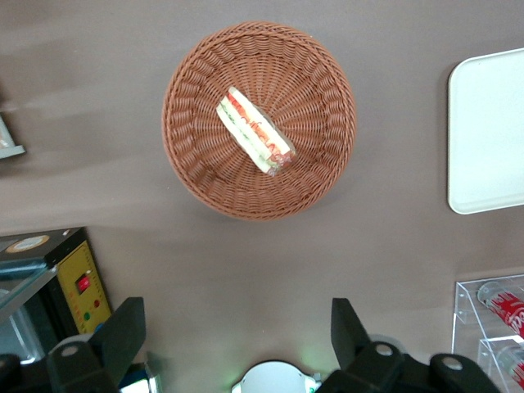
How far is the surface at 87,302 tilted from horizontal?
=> 89°
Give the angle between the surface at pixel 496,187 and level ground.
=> 0°
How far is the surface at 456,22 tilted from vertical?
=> 90°
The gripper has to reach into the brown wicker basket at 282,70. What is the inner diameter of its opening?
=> 10.7 inches
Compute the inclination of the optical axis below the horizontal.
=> 72°
